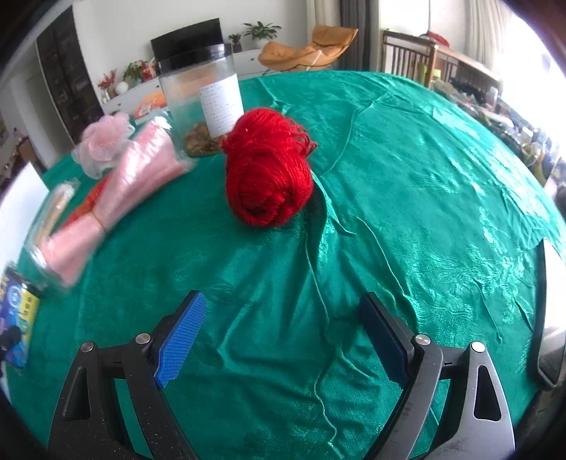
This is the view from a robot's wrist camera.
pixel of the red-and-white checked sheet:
Not in this picture.
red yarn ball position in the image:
(268, 170)
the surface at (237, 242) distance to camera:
5.8 inches.
